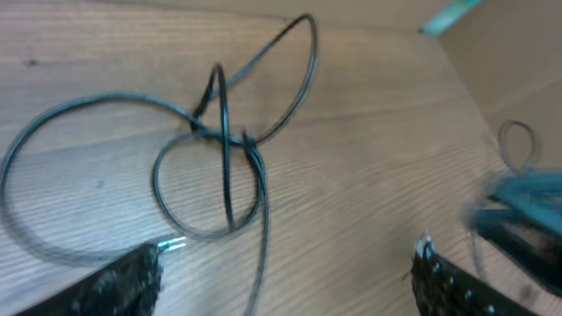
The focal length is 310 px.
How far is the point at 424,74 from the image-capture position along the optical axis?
0.600 metres

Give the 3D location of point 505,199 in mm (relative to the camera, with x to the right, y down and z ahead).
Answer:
(136, 25, 182)

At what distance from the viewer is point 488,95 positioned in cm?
63.9

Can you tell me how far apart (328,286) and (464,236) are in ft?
0.870

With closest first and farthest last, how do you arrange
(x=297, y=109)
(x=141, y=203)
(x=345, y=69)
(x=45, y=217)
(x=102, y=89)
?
1. (x=45, y=217)
2. (x=141, y=203)
3. (x=102, y=89)
4. (x=297, y=109)
5. (x=345, y=69)

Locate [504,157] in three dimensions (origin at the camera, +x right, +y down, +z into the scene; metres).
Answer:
(0.463, -0.002, 0.624)

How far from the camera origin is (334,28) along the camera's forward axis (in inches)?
20.33

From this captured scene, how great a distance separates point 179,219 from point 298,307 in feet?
0.456

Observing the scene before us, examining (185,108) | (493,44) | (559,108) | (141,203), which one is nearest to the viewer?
(141,203)

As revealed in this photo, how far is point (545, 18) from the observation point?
54.1 centimetres

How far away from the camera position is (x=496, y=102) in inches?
24.79

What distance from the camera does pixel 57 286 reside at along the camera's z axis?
0.734 feet

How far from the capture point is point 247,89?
37.4cm

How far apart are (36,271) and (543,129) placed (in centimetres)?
77.1

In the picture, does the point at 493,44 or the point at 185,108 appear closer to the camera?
the point at 185,108

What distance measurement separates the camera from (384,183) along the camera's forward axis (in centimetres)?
42.2

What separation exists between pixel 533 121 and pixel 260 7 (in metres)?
0.560

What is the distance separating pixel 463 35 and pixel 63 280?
30.86 inches

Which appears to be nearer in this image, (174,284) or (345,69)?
(174,284)

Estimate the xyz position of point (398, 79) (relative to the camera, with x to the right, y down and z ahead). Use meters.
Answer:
(0.210, -0.141, 0.547)

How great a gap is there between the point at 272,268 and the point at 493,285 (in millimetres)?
358

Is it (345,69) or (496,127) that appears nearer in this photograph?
(345,69)

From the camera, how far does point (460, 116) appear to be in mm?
602
